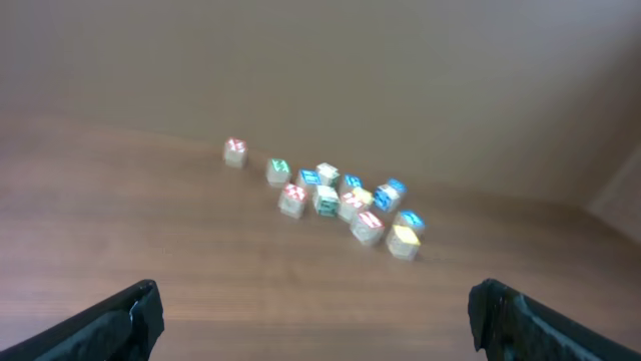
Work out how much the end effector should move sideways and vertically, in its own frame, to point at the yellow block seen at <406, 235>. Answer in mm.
right by 118 millimeters, then down by 198 millimeters
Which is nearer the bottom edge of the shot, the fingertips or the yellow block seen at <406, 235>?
the fingertips
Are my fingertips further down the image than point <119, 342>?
no
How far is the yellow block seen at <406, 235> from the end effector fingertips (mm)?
385 millimeters
